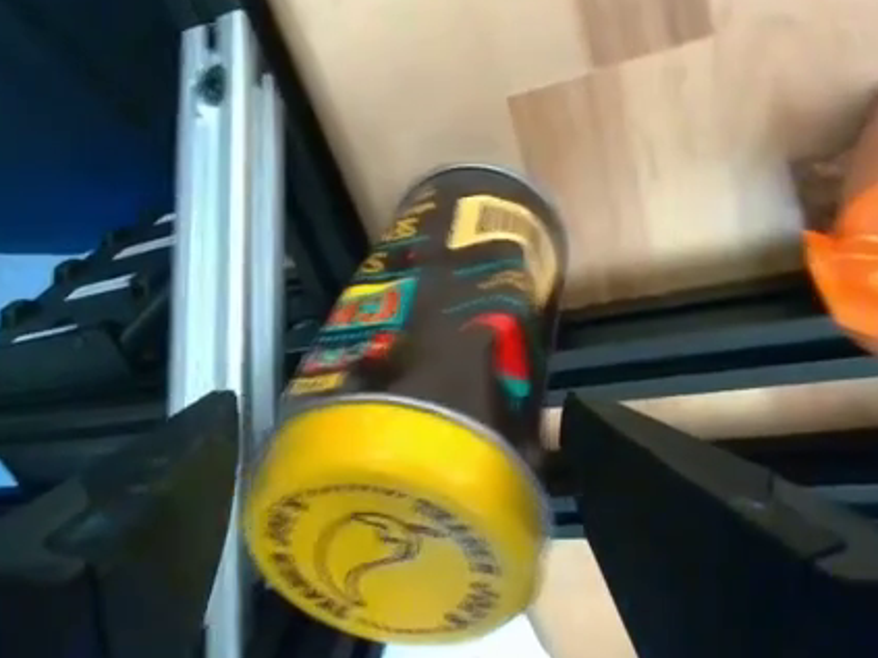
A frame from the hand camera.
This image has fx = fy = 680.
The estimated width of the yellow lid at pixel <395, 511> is 43mm.
